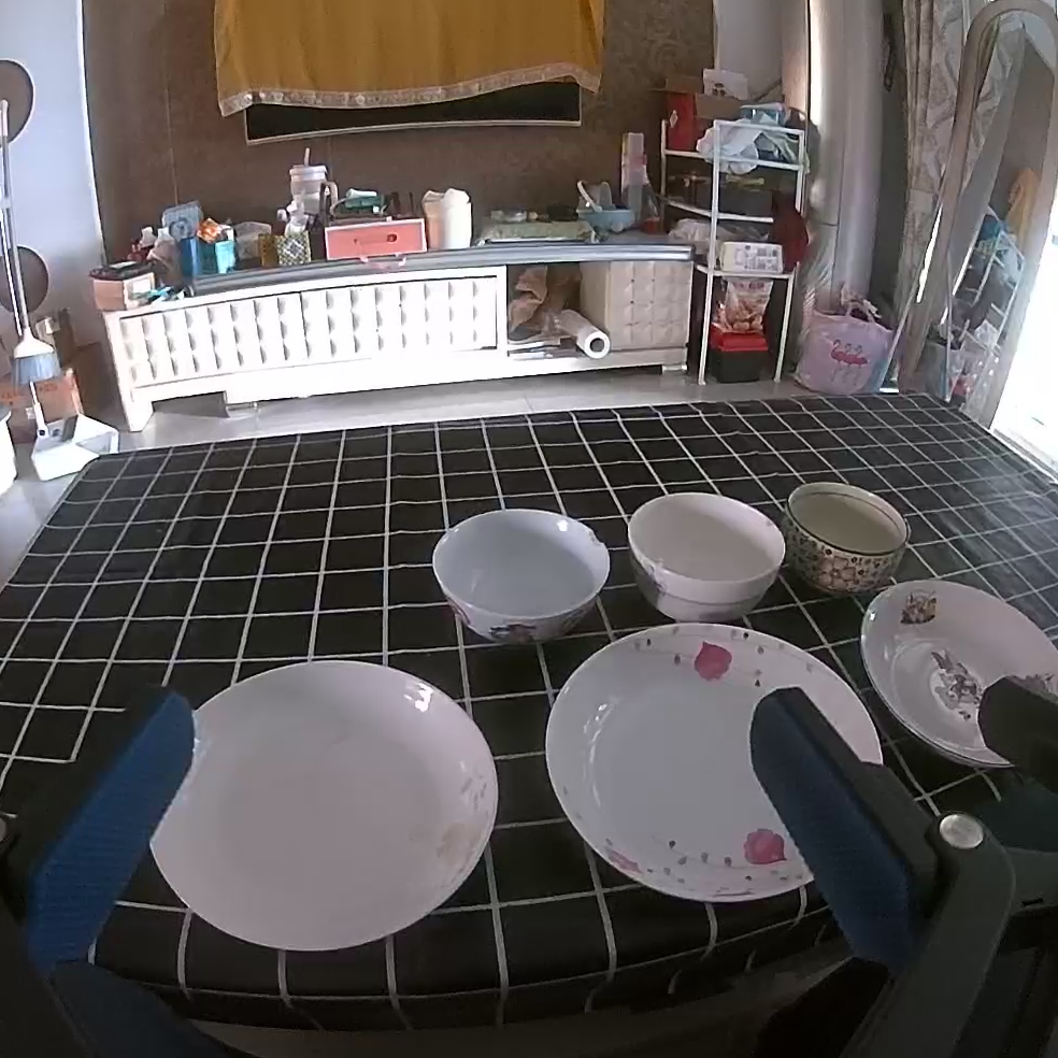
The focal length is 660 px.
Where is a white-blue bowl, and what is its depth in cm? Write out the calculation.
Position in the image: (519, 573)
Edges: (434, 575), (608, 575)
Size in the image = 608 - 434 = 174 px
Real size ≈ 11.3 cm
Distance from the camera = focal length · real size / size in the image = 660 · 11.3 / 174 = 42.9 cm
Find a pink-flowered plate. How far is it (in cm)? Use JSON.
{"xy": [710, 759], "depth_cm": 32.8}
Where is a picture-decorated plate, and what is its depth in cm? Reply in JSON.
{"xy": [957, 668], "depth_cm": 35.8}
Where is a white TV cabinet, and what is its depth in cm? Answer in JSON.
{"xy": [351, 324], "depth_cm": 175.5}
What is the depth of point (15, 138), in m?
1.528
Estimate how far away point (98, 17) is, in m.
1.430
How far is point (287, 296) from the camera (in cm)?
167.8
